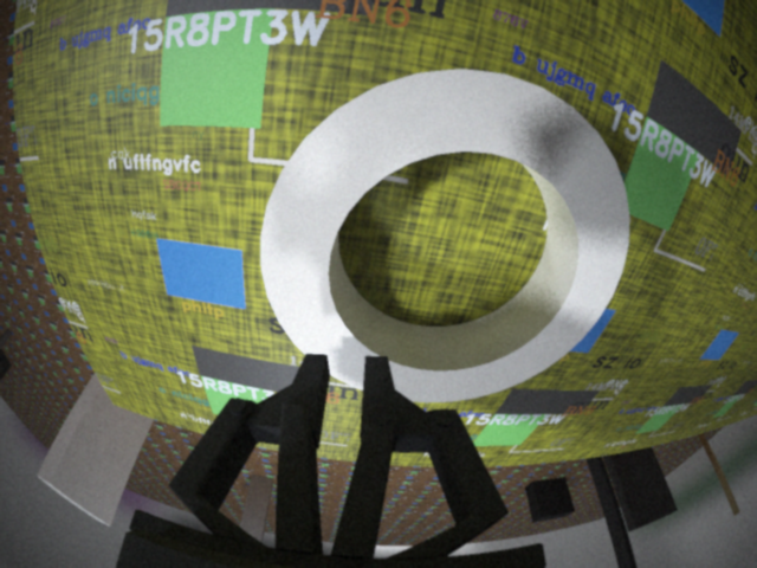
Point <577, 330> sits 82 mm from the gripper's fingertips.
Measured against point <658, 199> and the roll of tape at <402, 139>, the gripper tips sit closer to the roll of tape.
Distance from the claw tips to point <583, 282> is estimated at 79 mm.
